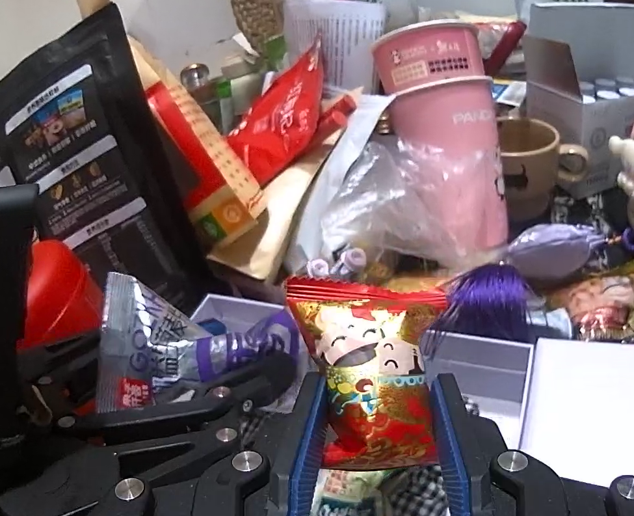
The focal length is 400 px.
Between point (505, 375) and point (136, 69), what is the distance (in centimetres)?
29.3

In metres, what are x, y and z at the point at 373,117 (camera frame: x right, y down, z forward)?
(0.035, -0.093, 0.251)

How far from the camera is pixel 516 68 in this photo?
18.09 inches

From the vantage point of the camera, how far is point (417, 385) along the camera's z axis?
10.8 centimetres

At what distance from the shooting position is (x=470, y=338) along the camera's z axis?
190 millimetres

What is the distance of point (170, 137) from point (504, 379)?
25.3 cm

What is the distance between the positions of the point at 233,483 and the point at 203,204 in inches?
8.50

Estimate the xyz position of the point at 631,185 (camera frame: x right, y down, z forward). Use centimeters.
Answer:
(23.5, -6.0, 23.1)

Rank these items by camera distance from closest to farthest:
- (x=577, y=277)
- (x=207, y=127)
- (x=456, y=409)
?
(x=456, y=409), (x=577, y=277), (x=207, y=127)

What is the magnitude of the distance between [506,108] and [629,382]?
0.350 m

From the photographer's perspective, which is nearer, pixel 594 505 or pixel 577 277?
pixel 594 505

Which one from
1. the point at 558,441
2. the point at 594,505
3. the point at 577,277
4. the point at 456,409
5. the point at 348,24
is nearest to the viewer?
the point at 594,505

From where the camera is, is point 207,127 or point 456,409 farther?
point 207,127

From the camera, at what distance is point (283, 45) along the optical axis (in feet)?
1.494

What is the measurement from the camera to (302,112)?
32.6cm

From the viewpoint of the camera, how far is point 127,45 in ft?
0.710

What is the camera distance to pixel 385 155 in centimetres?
22.5

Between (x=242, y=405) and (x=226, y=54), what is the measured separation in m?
0.564

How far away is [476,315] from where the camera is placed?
0.630ft

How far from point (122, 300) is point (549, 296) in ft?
0.772

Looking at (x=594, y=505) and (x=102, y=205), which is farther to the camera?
(x=102, y=205)

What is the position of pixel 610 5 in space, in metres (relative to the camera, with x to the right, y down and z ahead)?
(0.287, -0.273, 0.270)

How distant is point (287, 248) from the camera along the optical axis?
29.1cm
